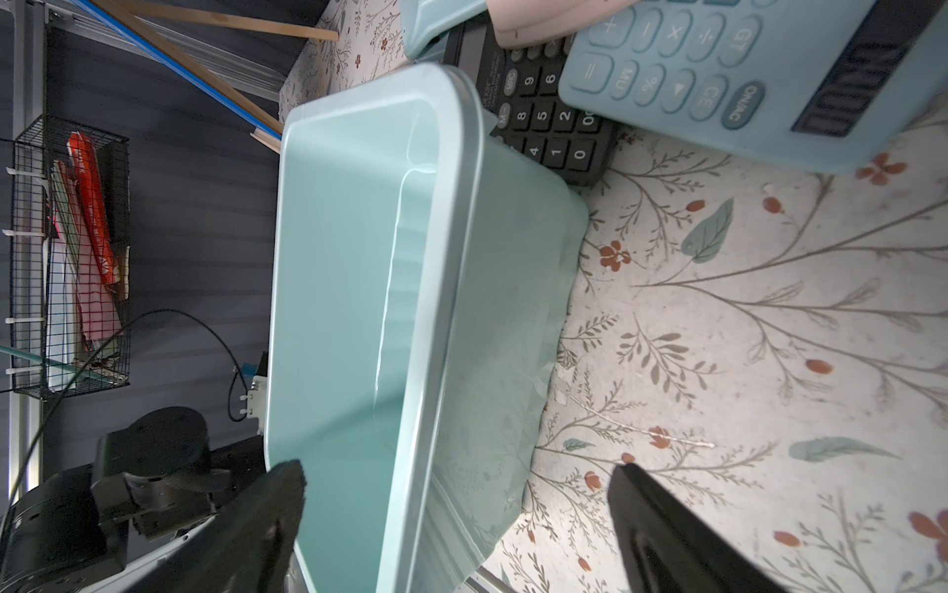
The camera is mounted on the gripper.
Which side of the image would the blue calculator at x=791, y=83 move toward on its way to the black calculator at x=564, y=137, the left or the right?
left

Can you tell me whether moving the gripper 20 centimeters forward would bring its fingertips beyond the blue calculator at x=791, y=83? Reply YES or NO.
YES

Assess: does a 40 centimeters forward motion of the gripper take the fingertips past the black calculator at x=564, y=137? Reply YES or NO.
YES

